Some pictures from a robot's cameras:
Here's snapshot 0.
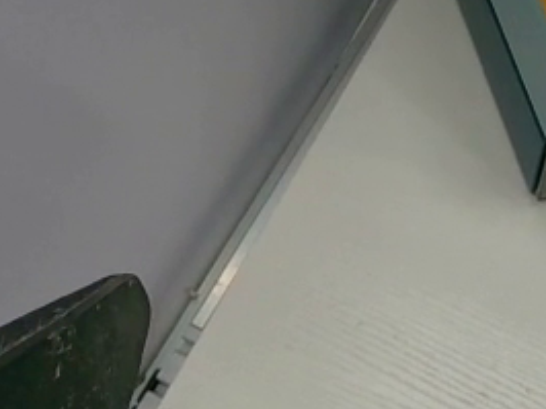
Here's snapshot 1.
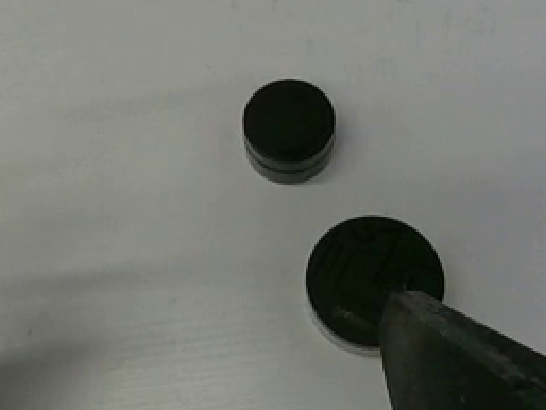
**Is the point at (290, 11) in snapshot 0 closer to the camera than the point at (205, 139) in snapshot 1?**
No.

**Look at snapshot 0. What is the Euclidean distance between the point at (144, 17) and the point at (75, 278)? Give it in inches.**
Approx. 5.9 inches.

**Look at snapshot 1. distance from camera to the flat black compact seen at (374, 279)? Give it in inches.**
Approx. 15.5 inches.

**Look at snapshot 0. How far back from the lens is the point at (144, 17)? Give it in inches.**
Approx. 16.5 inches.

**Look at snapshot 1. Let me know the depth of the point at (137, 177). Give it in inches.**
Approx. 17.3 inches.

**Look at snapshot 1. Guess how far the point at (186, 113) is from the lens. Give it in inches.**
Approx. 17.7 inches.

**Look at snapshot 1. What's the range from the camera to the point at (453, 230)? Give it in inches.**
Approx. 16.9 inches.

